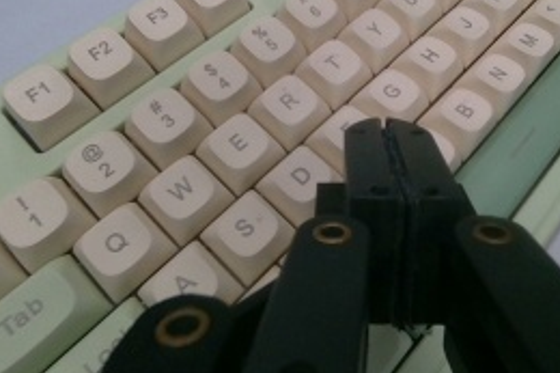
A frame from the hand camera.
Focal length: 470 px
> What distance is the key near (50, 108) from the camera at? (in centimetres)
Somewhere near 12.2 centimetres.
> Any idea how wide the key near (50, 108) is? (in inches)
0.7 inches, roughly.
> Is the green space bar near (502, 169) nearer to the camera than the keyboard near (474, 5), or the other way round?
The green space bar, it seems.
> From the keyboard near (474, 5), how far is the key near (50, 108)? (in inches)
Close to 5.3 inches.
